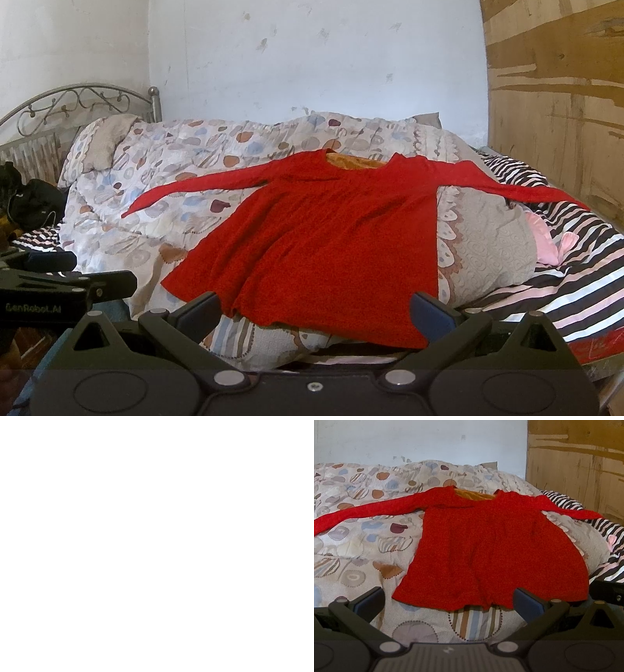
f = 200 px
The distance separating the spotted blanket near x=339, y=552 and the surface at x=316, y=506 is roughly 32.5 cm.
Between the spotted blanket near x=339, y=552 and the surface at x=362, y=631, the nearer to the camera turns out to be the surface at x=362, y=631.
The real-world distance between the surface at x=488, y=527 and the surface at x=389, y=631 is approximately 29.8 cm.
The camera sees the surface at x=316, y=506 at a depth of 53.5 cm.
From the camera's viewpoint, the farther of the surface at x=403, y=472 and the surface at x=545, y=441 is the surface at x=545, y=441.
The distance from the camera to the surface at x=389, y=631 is 26.7 cm.
